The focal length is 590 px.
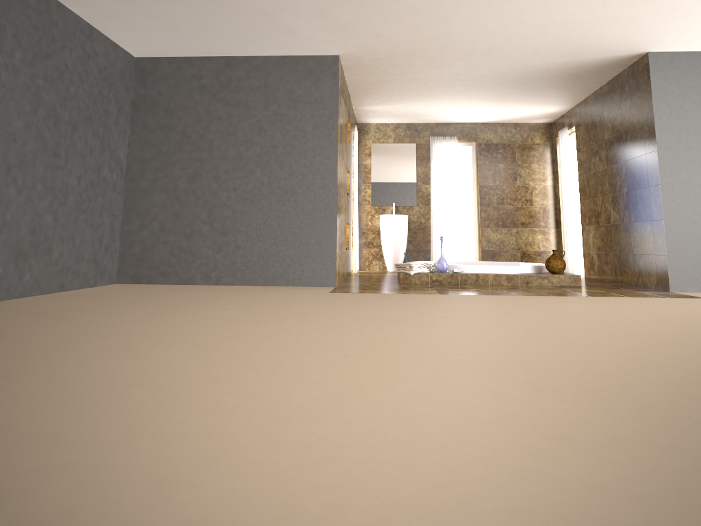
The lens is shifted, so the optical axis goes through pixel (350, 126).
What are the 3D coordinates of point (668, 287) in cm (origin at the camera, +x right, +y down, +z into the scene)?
(318, 161, 593)

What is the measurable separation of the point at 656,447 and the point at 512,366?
2.97 ft

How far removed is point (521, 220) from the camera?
9.84 metres

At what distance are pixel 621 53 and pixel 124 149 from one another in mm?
5507

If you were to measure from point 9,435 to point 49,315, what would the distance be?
247 cm

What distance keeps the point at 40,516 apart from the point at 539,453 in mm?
985

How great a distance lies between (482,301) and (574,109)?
4.99 metres

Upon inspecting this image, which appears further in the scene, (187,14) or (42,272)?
(187,14)

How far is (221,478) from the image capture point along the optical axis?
3.75 feet

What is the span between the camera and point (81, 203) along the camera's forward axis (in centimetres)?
555

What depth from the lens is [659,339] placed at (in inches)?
114

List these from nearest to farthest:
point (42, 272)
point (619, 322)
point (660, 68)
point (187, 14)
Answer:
point (619, 322)
point (42, 272)
point (187, 14)
point (660, 68)

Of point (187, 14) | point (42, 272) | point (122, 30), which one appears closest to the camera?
point (42, 272)

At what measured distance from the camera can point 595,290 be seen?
595 centimetres

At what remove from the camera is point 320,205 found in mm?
6276

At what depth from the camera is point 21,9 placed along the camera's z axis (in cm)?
465

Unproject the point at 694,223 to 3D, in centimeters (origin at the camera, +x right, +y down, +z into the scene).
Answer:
(349, 98, 601)

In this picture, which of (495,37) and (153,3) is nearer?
(153,3)

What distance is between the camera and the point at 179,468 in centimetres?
119

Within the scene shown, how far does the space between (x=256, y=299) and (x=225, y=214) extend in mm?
1777

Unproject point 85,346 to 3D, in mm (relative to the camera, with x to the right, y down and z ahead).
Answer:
(-1140, 945, 2543)

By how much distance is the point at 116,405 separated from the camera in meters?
1.65

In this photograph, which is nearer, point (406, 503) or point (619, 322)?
point (406, 503)
